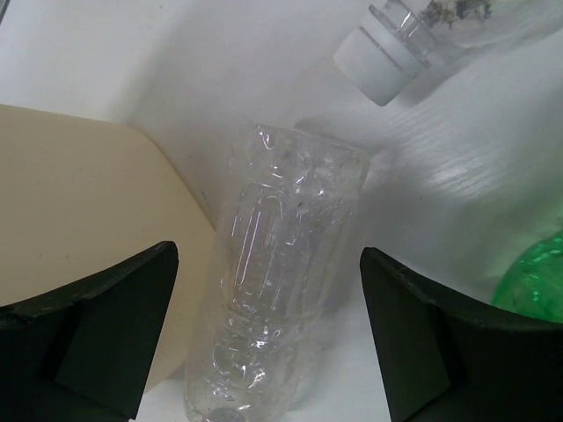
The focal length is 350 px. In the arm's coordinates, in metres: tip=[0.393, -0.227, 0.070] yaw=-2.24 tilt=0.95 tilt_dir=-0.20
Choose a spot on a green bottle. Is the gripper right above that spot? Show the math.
Green bottle: pixel (530, 287)
Spot straight below the gripper: (321, 238)
Error right in the picture ≈ 0.094 m
Error up in the picture ≈ -0.002 m
Picture right, in the arm's axes = (cos(yaw), sin(yaw)) = (cos(-2.24), sin(-2.24)) = (-0.620, -0.784)
Picture up, in the arm's axes = (-sin(yaw), cos(yaw)) = (0.784, -0.620)
Move = error right · picture right + error up · picture up = 0.094 · (-0.620, -0.784) + (-0.002) · (0.784, -0.620) = (-0.060, -0.072) m
New position = tip + move = (0.393, -0.227) + (-0.060, -0.072) = (0.333, -0.299) m
Length of the move = √((-0.060)² + (-0.072)²) = 0.094 m
Lined up (within 0.02 m)? 0.094 ≥ 0.02, so no
